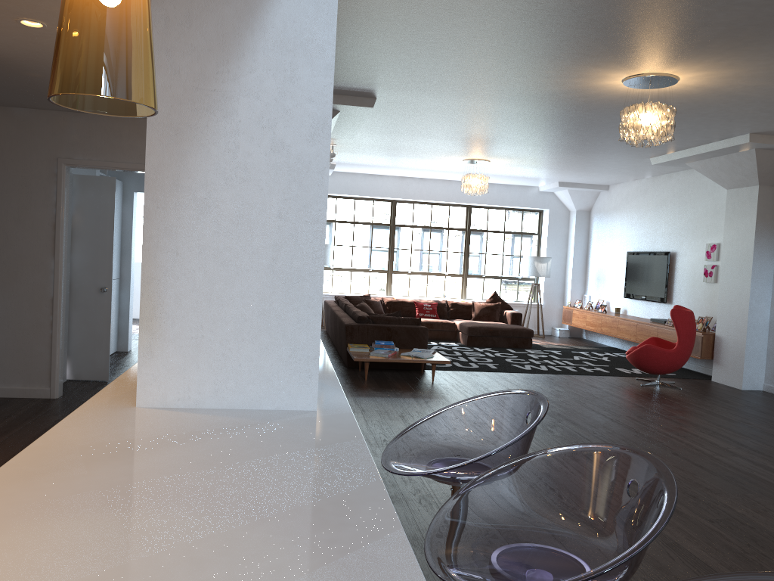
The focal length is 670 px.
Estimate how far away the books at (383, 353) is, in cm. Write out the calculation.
Opposite edges: (370, 352), (396, 354)
Real size ≈ 31.1 cm
Size in pixels = √((396 - 370)² + (354 - 352)²) = 26 px
Distance from the camera = focal length · real size / size in pixels = 670 · 31.1 / 26 = 801.4 cm
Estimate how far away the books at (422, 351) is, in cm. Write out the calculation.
Opposite edges: (411, 351), (435, 352)
Real size ≈ 29.6 cm
Size in pixels = √((435 - 411)² + (352 - 351)²) = 24 px
Distance from the camera = focal length · real size / size in pixels = 670 · 29.6 / 24 = 826.3 cm
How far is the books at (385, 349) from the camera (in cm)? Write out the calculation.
Opposite edges: (372, 348), (399, 349)
Real size ≈ 32.7 cm
Size in pixels = √((399 - 372)² + (349 - 348)²) = 27 px
Distance from the camera = focal length · real size / size in pixels = 670 · 32.7 / 27 = 811.4 cm
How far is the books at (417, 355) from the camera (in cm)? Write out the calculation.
Opposite edges: (400, 354), (434, 355)
Real size ≈ 39.1 cm
Size in pixels = √((434 - 400)² + (355 - 354)²) = 34 px
Distance from the camera = focal length · real size / size in pixels = 670 · 39.1 / 34 = 770.5 cm
